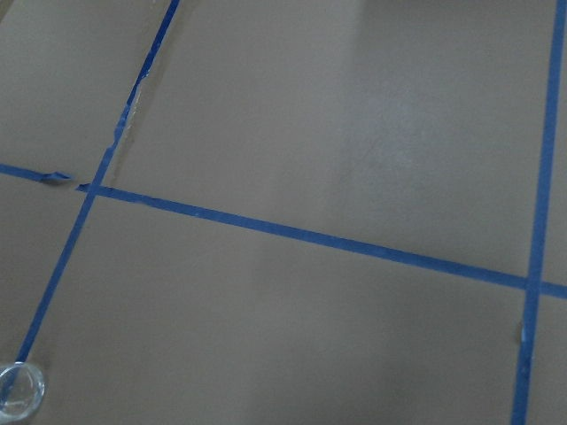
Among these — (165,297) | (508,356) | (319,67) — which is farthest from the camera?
(319,67)

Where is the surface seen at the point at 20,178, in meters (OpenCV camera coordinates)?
(-0.273, -0.034, 0.423)

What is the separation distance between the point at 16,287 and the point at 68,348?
84mm

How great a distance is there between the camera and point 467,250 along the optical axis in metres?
0.34

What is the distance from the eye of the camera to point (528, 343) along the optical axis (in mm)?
311

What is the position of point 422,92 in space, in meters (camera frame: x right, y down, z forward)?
(0.131, -0.113, 0.391)

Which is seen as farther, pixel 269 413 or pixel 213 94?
pixel 213 94

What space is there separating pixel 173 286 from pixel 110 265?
0.216 ft

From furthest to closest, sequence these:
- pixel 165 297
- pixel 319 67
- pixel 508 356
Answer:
pixel 319 67 > pixel 165 297 > pixel 508 356

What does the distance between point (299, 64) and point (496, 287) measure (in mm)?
278

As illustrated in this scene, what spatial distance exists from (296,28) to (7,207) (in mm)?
350

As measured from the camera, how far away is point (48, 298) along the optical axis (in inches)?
14.81

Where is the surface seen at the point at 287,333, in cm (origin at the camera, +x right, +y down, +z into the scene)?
(0.2, 10.1, 33.8)

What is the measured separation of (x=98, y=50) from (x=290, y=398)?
41.8 cm

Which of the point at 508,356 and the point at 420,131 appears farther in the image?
the point at 420,131

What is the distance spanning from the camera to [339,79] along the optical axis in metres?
0.41

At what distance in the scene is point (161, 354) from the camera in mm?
346

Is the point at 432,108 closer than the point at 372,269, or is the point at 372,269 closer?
the point at 372,269

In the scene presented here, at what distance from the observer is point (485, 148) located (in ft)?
1.20

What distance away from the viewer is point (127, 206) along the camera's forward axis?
39.5cm

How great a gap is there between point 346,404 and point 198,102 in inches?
12.34

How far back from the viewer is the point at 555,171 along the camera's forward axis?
1.147 feet

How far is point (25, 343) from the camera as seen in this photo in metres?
0.36
